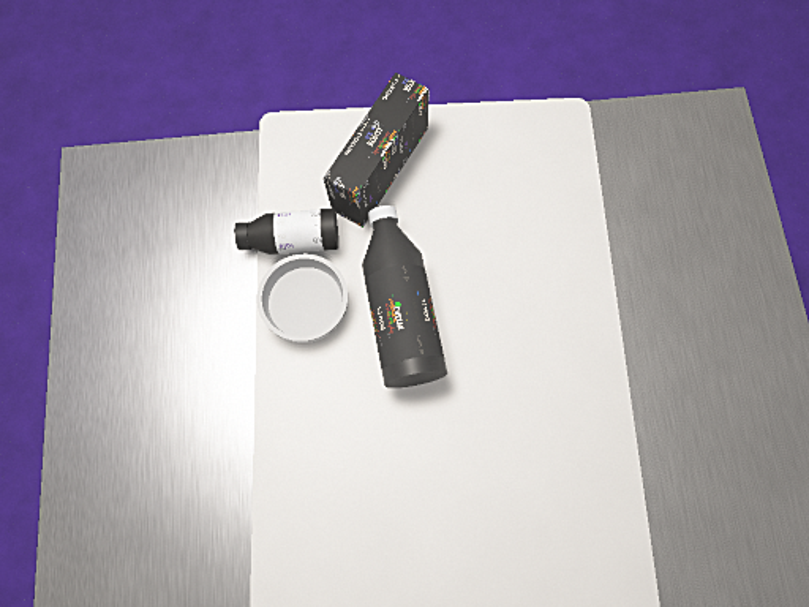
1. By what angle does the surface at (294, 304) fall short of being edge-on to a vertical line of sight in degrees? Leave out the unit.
90
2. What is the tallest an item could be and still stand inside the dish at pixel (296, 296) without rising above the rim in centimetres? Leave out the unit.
2
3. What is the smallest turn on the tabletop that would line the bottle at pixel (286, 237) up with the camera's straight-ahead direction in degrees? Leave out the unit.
88
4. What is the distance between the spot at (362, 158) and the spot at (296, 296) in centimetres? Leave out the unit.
16
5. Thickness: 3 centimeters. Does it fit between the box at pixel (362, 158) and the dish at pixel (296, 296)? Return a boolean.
True
